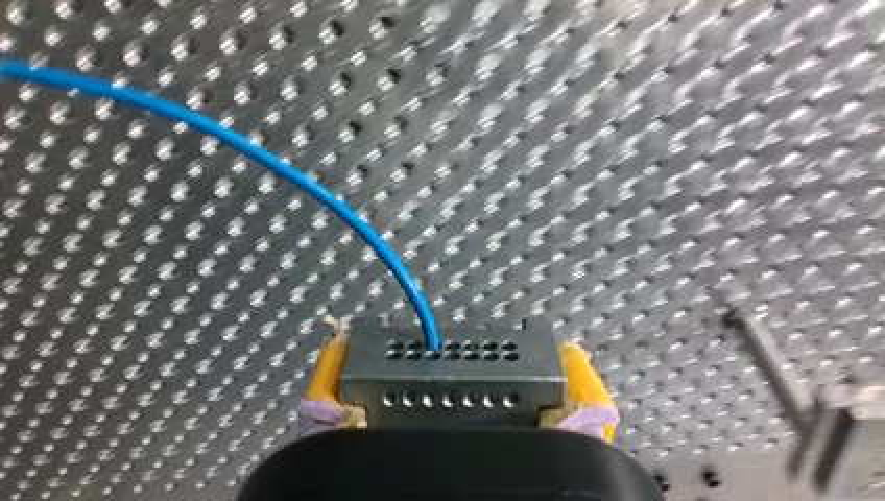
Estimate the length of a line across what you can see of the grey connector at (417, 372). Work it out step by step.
Physical size ≈ 4.1 cm
Edges: (339, 372), (562, 372)
Size in the image = 562 − 339 = 223 px
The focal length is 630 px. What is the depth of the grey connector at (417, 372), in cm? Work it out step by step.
Distance = focal length × physical size / size in the image = 630 × 4.1 / 223 = 11.6 cm
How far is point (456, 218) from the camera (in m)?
0.292
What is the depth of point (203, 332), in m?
0.327
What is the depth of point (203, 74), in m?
0.257
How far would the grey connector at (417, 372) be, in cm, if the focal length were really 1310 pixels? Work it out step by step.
Distance = focal length × physical size / size in the image = 1310 × 4.1 / 223 = 24.1 cm
